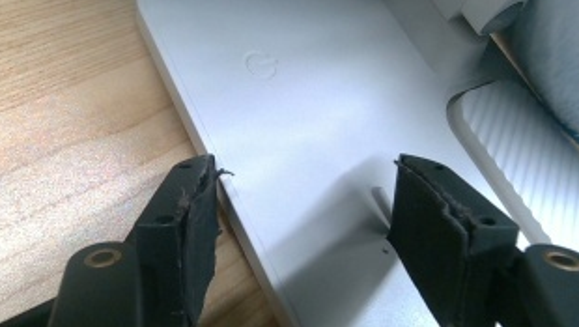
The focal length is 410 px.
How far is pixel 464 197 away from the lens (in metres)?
0.079

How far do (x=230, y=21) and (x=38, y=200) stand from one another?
2.95 inches

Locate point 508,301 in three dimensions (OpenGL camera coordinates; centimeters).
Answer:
(3.6, -2.3, -6.8)

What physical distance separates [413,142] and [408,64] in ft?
0.123

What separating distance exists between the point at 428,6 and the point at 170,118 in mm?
111

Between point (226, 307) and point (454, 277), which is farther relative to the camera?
point (226, 307)

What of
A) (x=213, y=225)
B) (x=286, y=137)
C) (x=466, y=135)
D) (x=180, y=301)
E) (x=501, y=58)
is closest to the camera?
(x=180, y=301)

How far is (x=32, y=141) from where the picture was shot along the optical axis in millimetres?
102

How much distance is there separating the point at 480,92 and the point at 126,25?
12.7 cm

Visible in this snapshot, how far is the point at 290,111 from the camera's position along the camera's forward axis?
0.115 meters

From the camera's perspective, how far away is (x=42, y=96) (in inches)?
4.24

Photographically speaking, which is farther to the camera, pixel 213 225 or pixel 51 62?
pixel 51 62

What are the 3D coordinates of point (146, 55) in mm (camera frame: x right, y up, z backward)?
(-43, 32, -119)

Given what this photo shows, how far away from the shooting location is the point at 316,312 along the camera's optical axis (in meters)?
0.091

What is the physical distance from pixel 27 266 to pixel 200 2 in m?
0.088

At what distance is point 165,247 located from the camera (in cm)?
6.6

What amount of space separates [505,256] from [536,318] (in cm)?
1.4

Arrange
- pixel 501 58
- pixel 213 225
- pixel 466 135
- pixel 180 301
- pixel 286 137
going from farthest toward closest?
pixel 501 58 > pixel 466 135 > pixel 286 137 > pixel 213 225 > pixel 180 301

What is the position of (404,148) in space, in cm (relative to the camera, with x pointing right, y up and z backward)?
(3.5, 0.5, -12.8)

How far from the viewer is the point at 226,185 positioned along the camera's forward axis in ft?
0.315

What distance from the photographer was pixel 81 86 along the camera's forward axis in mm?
113

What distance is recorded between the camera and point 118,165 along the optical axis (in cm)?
10.7

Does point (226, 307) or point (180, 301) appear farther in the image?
point (226, 307)
